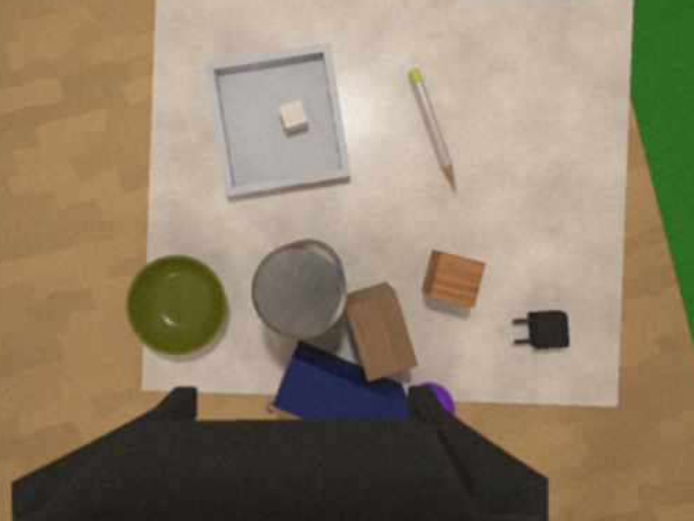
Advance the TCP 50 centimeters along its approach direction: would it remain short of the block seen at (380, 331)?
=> No
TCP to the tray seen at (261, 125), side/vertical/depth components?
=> Left by 5.7 centimeters, up by 15.2 centimeters, forward by 28.5 centimeters
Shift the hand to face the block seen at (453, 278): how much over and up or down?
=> Right by 11.2 centimeters, up by 1.3 centimeters
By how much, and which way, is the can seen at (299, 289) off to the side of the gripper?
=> Left by 1.3 centimeters
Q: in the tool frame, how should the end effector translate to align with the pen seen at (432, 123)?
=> Right by 10.0 centimeters, up by 15.2 centimeters
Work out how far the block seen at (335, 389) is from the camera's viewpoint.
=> 37.9 centimeters
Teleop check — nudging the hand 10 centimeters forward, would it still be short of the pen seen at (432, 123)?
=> Yes
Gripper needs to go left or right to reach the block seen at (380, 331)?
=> Right
